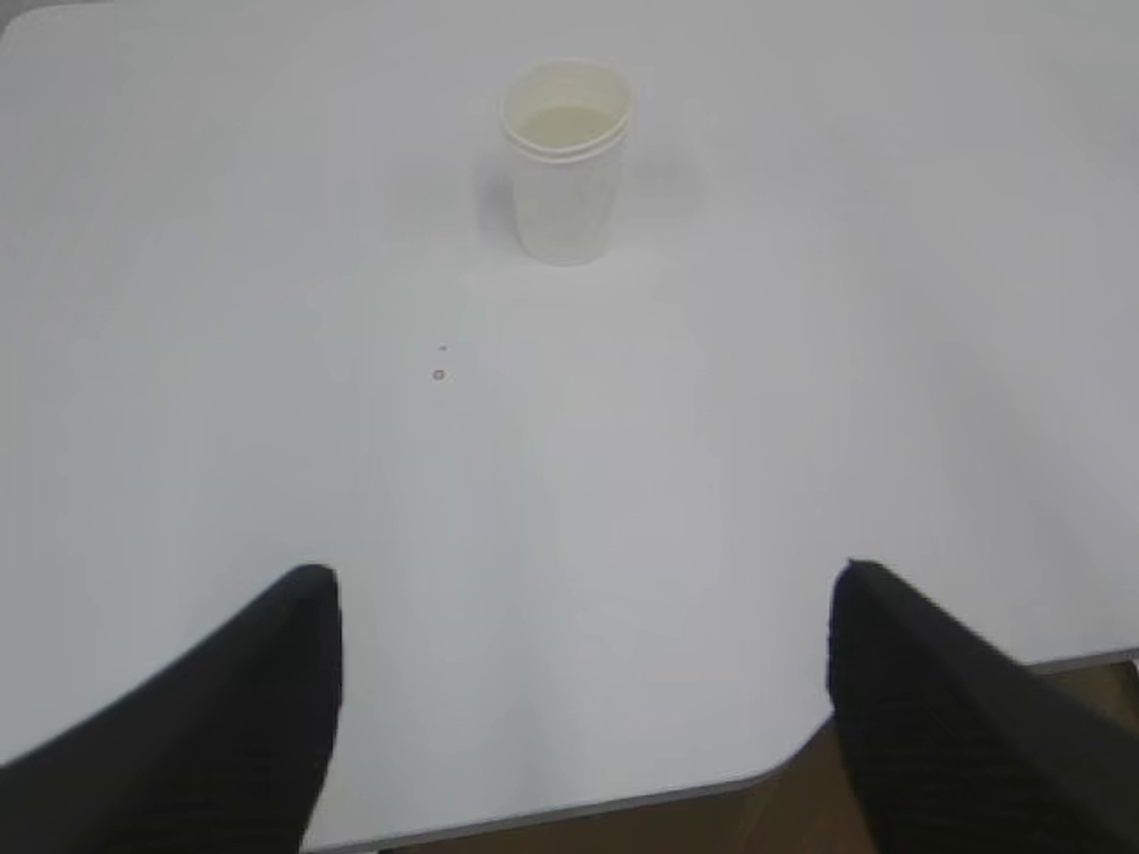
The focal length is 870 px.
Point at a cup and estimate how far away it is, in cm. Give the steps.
Pixel: (566, 107)
Edges: (544, 260), (571, 61)
Size in pixels = sqrt((571 - 544)^2 + (260 - 61)^2) = 201 px
True size: about 10.6 cm
Distance = focal length * true size / size in pixels = 870 * 10.6 / 201 = 45.9 cm
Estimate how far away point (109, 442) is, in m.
0.42
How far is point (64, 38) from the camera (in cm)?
62.8
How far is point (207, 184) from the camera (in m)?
0.53
